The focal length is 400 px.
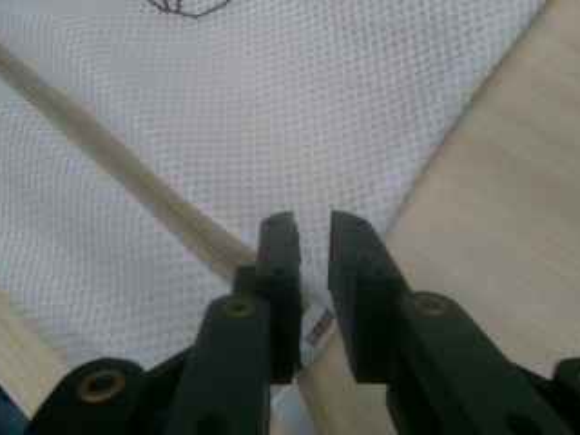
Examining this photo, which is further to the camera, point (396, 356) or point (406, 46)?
point (406, 46)

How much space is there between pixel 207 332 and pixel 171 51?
16.0 centimetres

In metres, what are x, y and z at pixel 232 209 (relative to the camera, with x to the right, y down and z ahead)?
(-0.022, -0.003, 0.153)

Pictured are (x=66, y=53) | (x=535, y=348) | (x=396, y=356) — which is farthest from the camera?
(x=66, y=53)

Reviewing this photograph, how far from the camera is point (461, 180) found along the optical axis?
14.8 cm

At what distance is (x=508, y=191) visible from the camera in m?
0.144

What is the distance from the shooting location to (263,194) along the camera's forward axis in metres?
0.153

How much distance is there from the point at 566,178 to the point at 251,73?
0.129 m

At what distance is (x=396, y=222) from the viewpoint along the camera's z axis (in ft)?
0.484

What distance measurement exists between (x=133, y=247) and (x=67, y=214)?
36mm

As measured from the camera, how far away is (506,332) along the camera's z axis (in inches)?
5.23

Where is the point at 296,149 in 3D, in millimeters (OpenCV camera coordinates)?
(2, -27, 158)

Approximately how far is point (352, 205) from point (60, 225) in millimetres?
120

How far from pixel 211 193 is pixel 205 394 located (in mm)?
114

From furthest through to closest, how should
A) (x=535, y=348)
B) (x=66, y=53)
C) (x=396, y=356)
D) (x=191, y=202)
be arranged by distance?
(x=66, y=53) → (x=191, y=202) → (x=535, y=348) → (x=396, y=356)

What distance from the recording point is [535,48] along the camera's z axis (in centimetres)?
15.7

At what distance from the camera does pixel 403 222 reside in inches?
5.79

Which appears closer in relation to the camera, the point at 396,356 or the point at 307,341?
the point at 396,356

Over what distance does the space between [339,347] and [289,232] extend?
0.067m

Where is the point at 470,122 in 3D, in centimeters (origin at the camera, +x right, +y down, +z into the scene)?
(6.9, -3.7, 15.3)

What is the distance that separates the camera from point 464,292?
5.42 inches

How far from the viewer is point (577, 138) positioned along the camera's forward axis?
0.146 metres

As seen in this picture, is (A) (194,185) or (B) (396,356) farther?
(A) (194,185)
